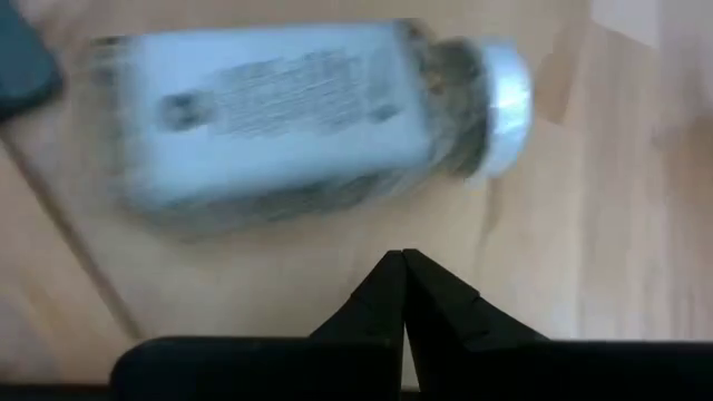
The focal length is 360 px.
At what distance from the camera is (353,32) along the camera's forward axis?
0.321 ft

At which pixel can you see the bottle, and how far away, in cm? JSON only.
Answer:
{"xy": [300, 106], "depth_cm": 8.8}

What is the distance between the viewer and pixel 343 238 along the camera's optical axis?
127 mm

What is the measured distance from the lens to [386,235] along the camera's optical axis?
0.432ft

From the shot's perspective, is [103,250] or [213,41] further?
[103,250]

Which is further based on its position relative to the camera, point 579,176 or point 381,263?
point 579,176

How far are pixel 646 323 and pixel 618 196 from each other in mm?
55

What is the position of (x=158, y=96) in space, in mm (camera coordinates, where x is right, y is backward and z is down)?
(-45, -80, -24)

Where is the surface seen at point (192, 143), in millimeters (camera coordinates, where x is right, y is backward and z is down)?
(-37, -80, -14)

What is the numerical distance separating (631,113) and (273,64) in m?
0.184

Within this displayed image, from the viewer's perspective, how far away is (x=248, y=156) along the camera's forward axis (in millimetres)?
83

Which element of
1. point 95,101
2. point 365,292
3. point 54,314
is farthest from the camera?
point 95,101

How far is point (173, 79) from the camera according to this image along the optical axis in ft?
0.266

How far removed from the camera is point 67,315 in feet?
0.328

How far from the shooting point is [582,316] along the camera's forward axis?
142 mm

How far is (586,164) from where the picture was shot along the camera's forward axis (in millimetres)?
164

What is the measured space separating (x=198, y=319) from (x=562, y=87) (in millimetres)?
185

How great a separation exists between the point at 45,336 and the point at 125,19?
0.109 meters
